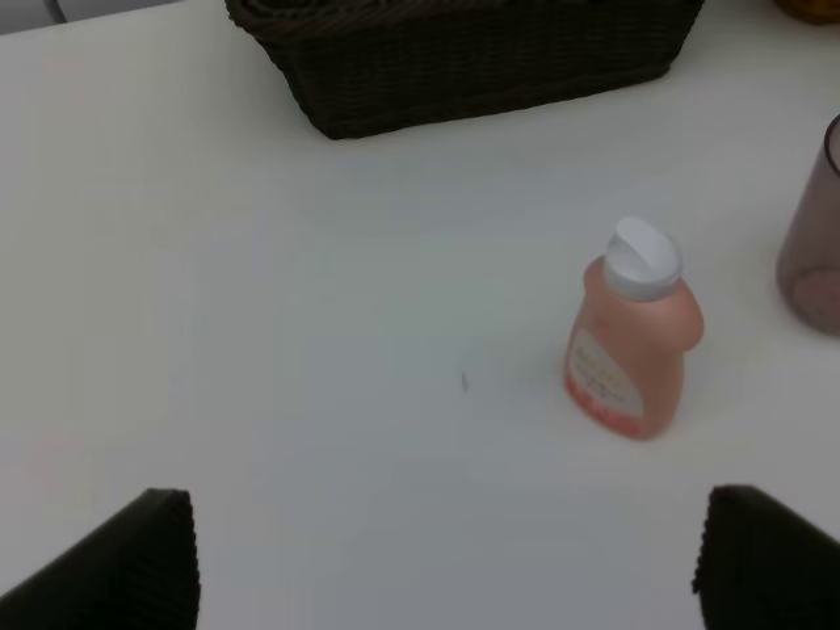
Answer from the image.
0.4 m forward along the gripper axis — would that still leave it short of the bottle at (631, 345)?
no
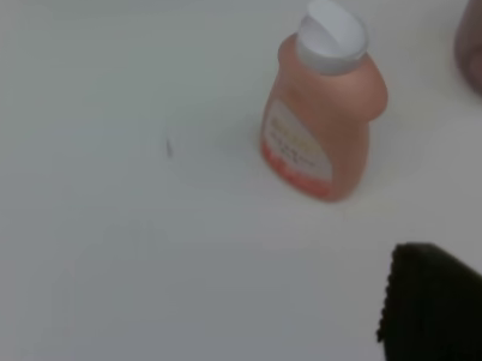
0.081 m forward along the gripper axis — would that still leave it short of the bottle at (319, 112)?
yes
